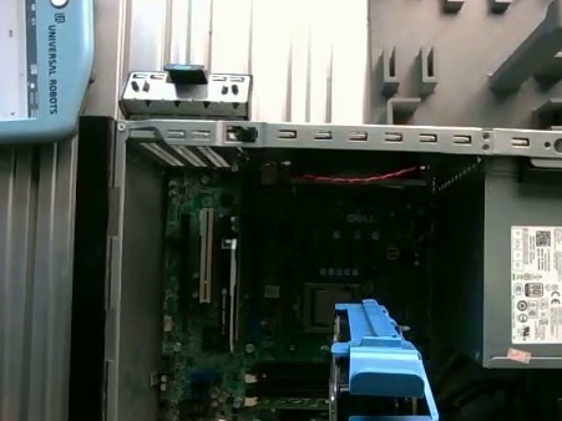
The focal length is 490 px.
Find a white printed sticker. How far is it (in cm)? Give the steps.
Position in the image: (542, 284)
Edge pixels: (542, 227), (542, 343)
Apparent size = 343 - 227 = 116 px
Real size: about 7.6 cm
Distance = focal length * real size / apparent size = 490 * 7.6 / 116 = 32.1 cm
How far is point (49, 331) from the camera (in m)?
0.462
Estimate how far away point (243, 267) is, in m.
0.399
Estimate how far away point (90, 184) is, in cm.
29.9
